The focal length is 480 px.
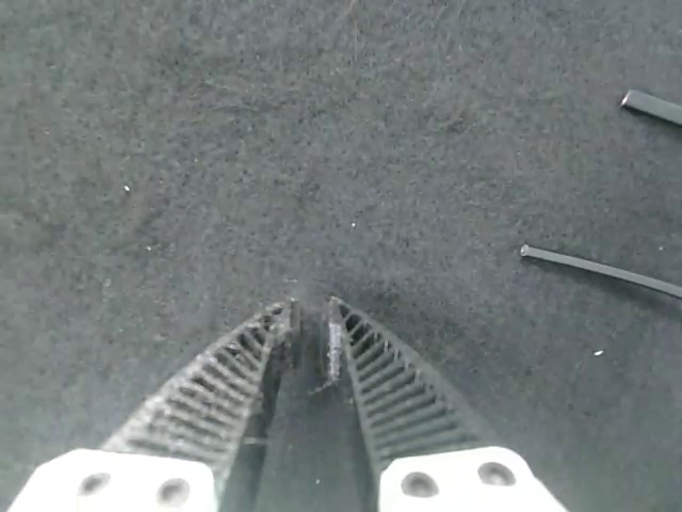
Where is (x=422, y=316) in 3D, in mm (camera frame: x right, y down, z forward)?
(25, 19, 137)

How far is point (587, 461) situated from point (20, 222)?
17.2 centimetres

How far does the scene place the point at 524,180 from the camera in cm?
14.1

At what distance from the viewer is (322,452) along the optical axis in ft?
0.434

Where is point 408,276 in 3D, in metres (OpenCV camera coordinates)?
(0.021, 0.008, 0.138)

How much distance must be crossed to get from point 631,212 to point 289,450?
11.9 centimetres

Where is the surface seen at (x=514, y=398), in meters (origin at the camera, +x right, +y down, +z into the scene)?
(0.050, 0.042, 0.137)

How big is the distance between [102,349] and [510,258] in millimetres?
117

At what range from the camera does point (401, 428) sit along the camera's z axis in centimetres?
8.7

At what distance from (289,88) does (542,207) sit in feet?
0.267

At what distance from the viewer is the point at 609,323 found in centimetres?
13.9

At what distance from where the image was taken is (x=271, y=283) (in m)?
0.136

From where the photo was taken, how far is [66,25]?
0.139 m

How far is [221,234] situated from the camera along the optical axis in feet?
0.449

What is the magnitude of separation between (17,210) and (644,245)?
0.178 m

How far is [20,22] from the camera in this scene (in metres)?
0.138

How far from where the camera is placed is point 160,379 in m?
0.134

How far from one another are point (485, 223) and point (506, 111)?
0.111 ft
